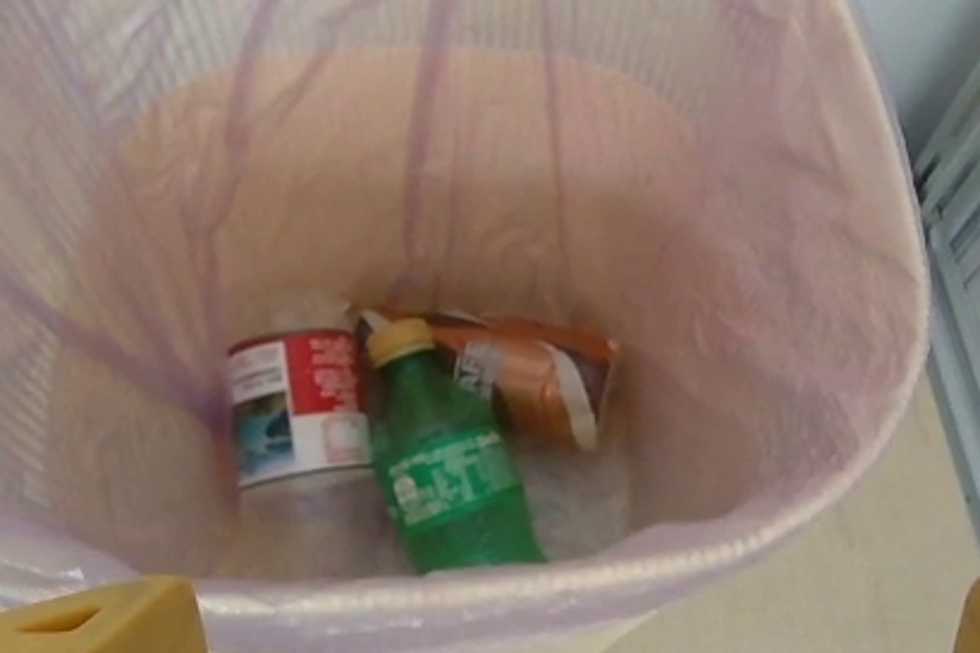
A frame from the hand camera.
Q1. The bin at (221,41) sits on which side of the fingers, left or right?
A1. left

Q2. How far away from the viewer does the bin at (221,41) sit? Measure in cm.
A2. 34.7

